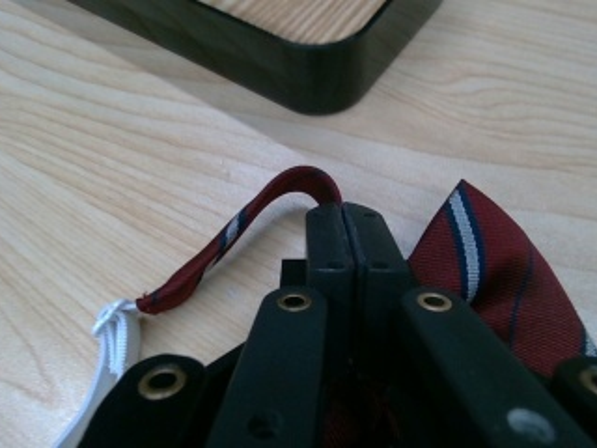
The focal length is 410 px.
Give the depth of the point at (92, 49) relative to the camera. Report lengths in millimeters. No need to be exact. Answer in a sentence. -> Relative to the camera, the point at (92, 49) sits at a depth of 173 mm.
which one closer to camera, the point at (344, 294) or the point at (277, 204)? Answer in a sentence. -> In the comparison between the point at (344, 294) and the point at (277, 204), the closer to the camera is the point at (344, 294).
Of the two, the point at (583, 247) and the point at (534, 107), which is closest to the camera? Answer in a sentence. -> Of the point at (583, 247) and the point at (534, 107), the camera is closer to the point at (583, 247).
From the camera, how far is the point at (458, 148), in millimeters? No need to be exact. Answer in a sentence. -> The distance between the camera and the point at (458, 148) comes out to 133 mm.
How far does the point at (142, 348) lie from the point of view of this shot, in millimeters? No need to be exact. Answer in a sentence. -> The point at (142, 348) appears at a camera distance of 114 mm.
